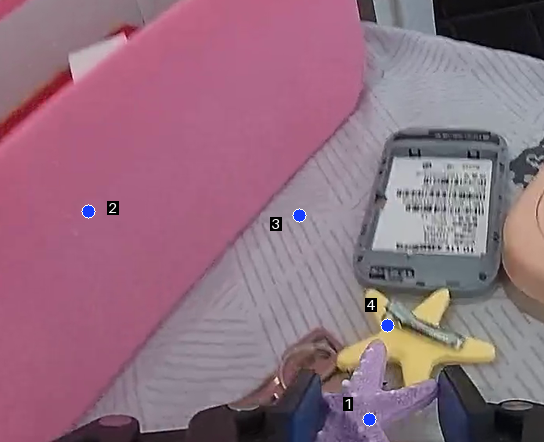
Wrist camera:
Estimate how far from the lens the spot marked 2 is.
About 0.197 m.
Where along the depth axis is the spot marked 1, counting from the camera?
About 0.136 m.
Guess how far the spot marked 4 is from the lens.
About 0.209 m.
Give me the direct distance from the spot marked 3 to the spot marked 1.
About 0.149 m.
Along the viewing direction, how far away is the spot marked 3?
About 0.277 m.
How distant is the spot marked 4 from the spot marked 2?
About 0.115 m.
